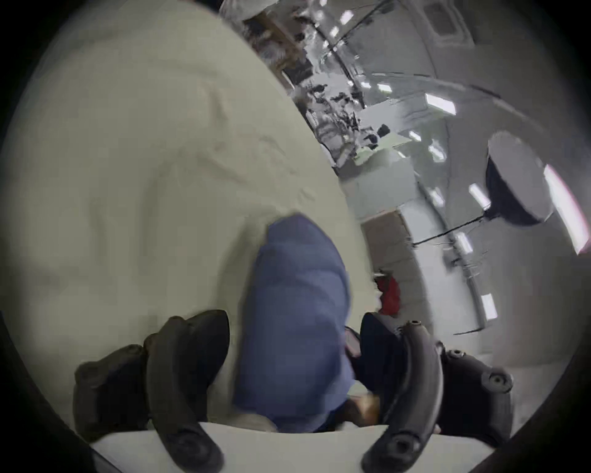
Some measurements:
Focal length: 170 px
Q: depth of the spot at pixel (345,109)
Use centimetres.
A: 277.5 centimetres
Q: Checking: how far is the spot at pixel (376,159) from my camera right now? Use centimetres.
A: 319.5 centimetres
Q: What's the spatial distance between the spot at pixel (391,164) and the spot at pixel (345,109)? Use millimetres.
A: 1426 millimetres
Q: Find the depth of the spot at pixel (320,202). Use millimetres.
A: 439 millimetres
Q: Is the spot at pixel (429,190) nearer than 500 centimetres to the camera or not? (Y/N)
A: N
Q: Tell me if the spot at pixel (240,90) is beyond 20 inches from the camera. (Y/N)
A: N
